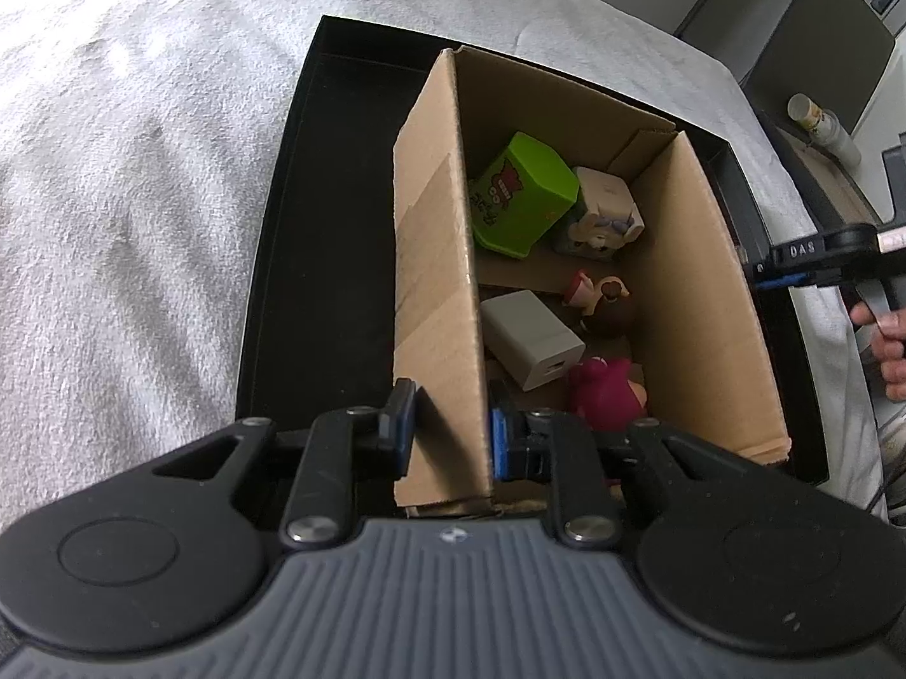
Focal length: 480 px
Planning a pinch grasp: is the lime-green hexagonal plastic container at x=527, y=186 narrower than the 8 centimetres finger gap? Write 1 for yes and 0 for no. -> 1
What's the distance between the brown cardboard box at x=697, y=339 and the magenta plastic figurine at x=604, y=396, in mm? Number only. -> 64
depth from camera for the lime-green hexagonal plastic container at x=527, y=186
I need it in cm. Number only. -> 23.4
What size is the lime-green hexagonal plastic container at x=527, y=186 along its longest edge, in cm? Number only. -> 6.7
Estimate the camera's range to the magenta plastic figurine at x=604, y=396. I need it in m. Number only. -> 0.214
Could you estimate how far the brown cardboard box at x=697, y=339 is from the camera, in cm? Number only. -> 22.8
